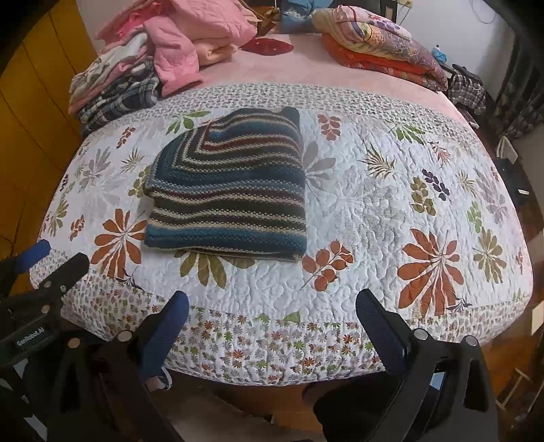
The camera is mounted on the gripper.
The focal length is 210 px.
What's the depth of the surface at column 420, row 89 in this frame? (Unit: meters) Number only. 0.547
What's the depth of the surface at column 423, row 168 in this frame? (Unit: meters) Number only. 0.372
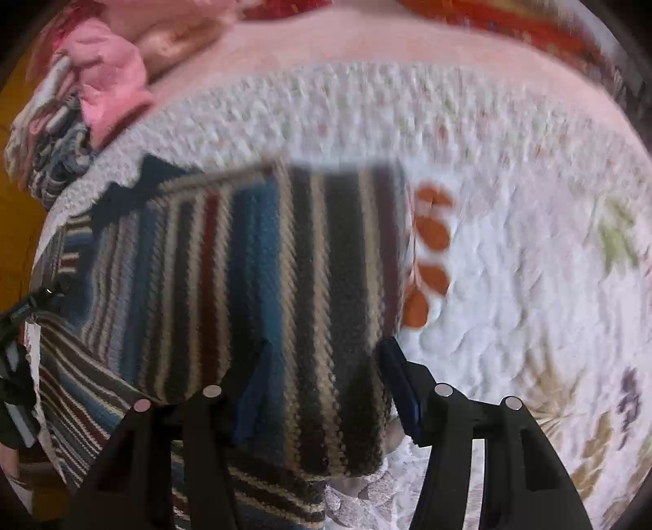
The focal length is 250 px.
What's the depth of the surface at column 164, row 298 in this frame? (Unit: meters) Number only. 0.147
What's the depth of the surface at column 276, row 330 in this frame? (Unit: meters) Number only. 0.121
